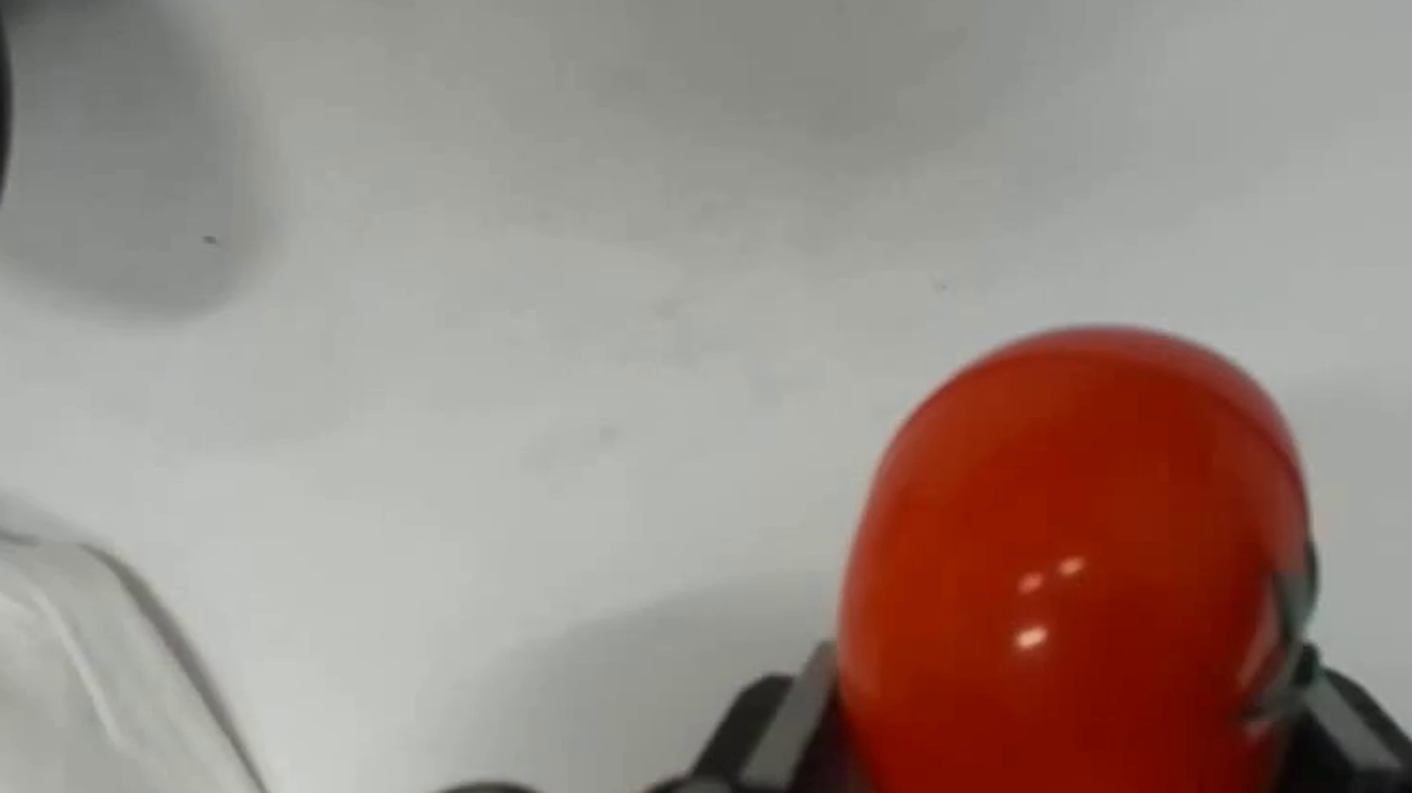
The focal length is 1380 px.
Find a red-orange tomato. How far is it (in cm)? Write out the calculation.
Location: (1082, 549)
Endpoints: (849, 569), (1293, 674)
Apparent span = √((1293 − 849)² + (674 − 569)²) = 456 px
Real span ≈ 4.5 cm
Depth = focal length × real span ÷ apparent span = 1380 × 4.5 ÷ 456 = 13.6 cm
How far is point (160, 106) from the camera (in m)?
0.24
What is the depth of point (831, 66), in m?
0.23
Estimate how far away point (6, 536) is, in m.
0.29
